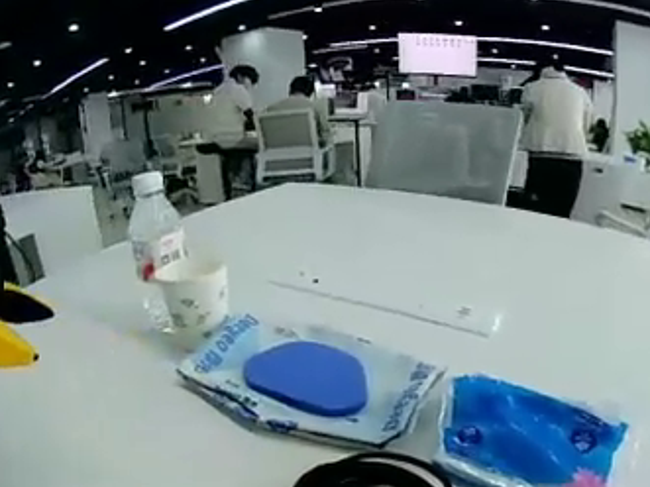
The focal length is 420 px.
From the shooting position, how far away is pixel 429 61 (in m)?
3.012

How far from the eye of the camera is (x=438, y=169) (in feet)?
3.744

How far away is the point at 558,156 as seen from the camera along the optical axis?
7.652 ft

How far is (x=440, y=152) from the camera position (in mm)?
1145

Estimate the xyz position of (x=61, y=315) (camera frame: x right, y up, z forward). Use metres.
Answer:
(-0.383, -0.085, 0.514)

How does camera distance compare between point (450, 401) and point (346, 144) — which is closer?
point (450, 401)

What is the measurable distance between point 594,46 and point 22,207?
6396 millimetres

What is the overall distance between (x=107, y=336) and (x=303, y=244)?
361mm

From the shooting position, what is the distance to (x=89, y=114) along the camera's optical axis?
5.040m

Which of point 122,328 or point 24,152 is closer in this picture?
point 122,328

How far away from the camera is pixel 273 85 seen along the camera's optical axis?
5264 millimetres

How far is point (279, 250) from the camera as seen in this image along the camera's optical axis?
2.258 ft

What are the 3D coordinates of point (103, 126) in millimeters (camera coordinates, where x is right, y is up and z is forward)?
(-3079, 1813, 5184)

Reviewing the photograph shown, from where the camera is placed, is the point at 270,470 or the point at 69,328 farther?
the point at 69,328

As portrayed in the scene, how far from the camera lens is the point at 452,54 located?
116.23 inches

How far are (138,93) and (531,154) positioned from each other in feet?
17.319

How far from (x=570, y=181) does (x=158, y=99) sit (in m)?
5.127

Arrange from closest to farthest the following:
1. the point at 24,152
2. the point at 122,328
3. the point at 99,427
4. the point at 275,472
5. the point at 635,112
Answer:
1. the point at 275,472
2. the point at 99,427
3. the point at 122,328
4. the point at 635,112
5. the point at 24,152

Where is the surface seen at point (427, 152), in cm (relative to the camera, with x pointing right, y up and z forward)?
(29.2, 27.4, 117.5)

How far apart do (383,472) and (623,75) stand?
5347 mm

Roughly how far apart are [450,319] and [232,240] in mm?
442

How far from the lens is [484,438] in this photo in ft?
0.794

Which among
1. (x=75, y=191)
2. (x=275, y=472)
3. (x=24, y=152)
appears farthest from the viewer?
(x=24, y=152)
